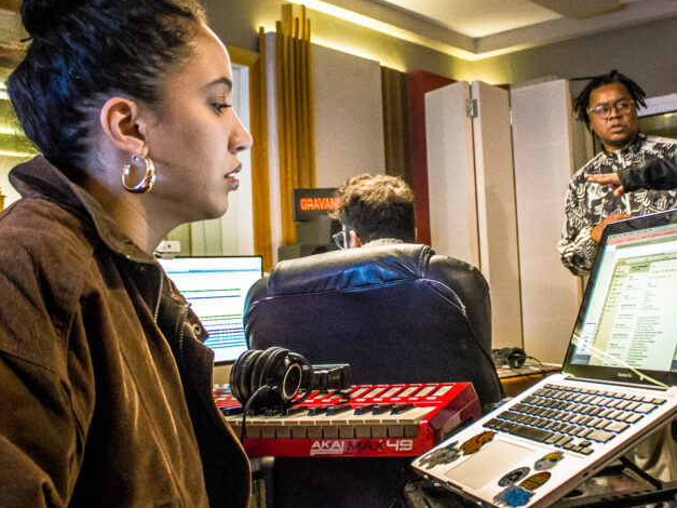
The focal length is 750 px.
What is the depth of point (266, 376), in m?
1.315
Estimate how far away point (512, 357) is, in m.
3.275
